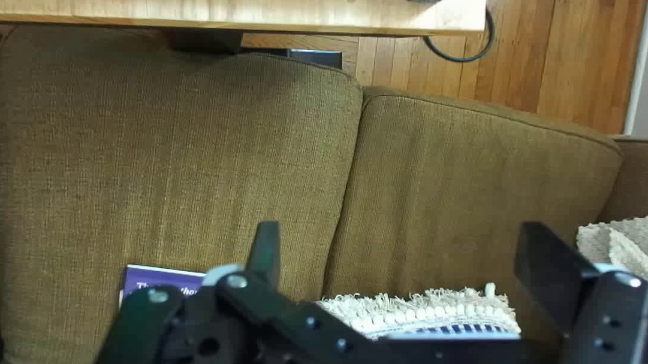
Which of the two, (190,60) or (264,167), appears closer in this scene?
(190,60)

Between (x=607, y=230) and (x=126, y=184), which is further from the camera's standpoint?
(x=607, y=230)

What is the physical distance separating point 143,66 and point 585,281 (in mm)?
639

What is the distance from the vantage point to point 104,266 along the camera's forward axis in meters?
0.676

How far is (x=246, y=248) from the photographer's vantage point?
716 mm

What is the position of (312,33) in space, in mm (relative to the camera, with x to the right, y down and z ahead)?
(-13, -161, 480)

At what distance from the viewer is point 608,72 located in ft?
4.541

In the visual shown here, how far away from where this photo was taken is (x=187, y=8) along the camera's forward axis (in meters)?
0.419

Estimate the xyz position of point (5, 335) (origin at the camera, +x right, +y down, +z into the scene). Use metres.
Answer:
(-0.510, 0.247, 0.686)

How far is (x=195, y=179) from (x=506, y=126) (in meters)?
0.543

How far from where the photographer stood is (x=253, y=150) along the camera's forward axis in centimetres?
68.8

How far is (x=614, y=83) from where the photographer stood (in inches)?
54.89

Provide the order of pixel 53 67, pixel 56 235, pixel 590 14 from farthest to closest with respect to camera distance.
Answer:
pixel 590 14
pixel 56 235
pixel 53 67

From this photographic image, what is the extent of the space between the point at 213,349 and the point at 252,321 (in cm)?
2.4

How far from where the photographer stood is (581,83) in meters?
1.368

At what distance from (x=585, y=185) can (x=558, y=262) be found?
2.741ft

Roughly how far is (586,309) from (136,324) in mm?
99

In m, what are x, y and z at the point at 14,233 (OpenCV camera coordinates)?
(-0.464, 0.078, 0.646)

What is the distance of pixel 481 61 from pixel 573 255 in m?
1.266

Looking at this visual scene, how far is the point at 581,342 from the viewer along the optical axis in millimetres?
86

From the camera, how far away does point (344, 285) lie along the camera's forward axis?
78.8 cm

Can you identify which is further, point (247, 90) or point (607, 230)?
point (607, 230)

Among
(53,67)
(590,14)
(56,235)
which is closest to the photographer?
(53,67)
